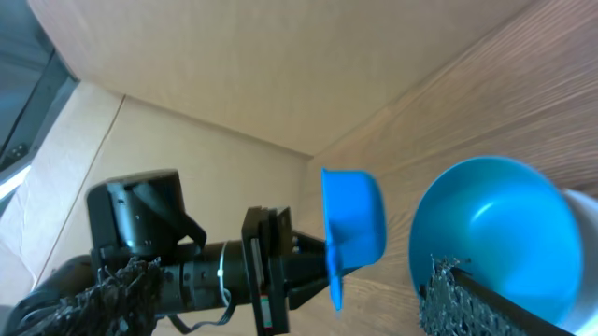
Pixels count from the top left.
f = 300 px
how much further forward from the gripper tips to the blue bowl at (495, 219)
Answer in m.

Roughly 0.192 metres ahead of the tips.

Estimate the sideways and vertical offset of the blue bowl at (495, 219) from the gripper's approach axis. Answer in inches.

The gripper should go 8.1 inches to the right and 4.3 inches down.

